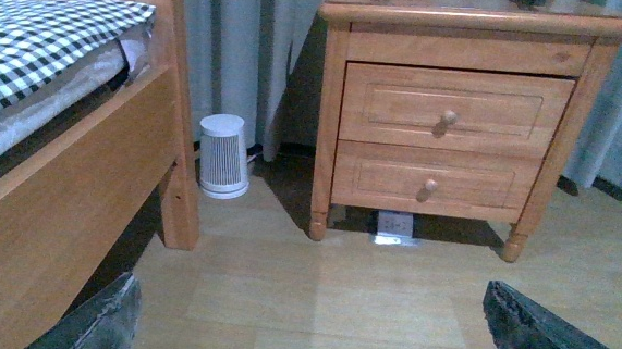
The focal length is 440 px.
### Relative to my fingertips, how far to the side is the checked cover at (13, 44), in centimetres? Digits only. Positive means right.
-24.8

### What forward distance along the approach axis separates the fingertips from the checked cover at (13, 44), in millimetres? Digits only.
340

